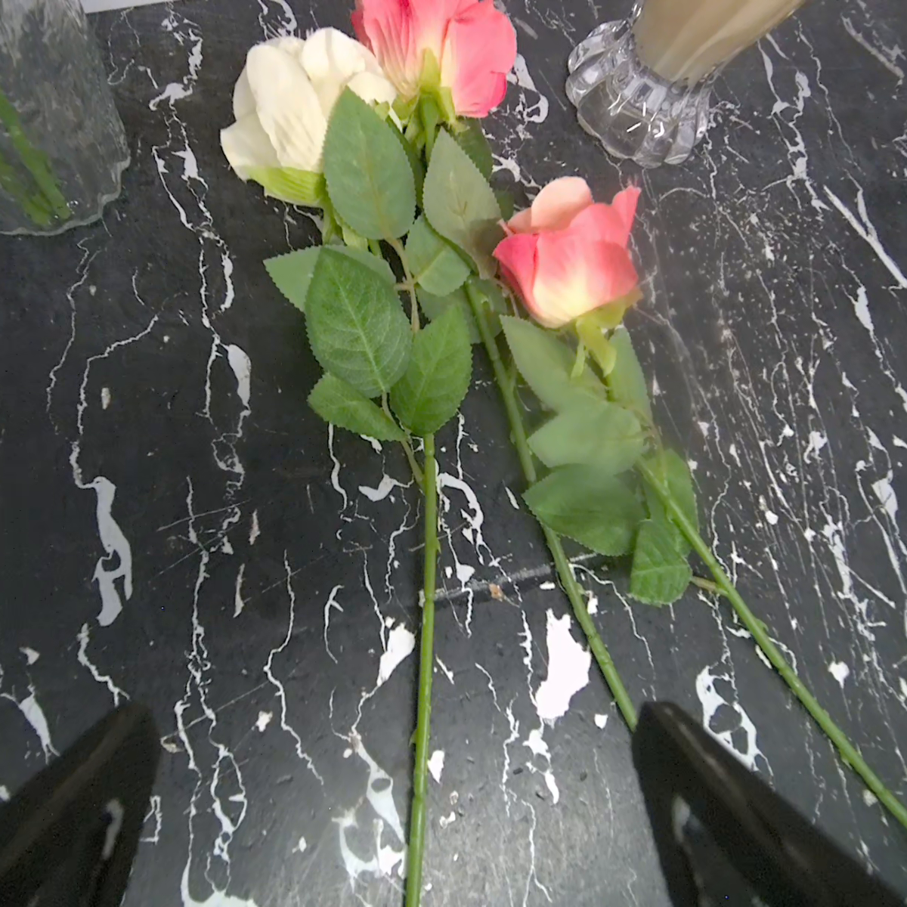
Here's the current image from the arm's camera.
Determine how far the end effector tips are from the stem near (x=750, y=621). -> Roughly 21.8 centimetres.
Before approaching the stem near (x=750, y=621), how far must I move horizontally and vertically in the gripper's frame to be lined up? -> 16.4 centimetres to the right, 8.8 centimetres down.
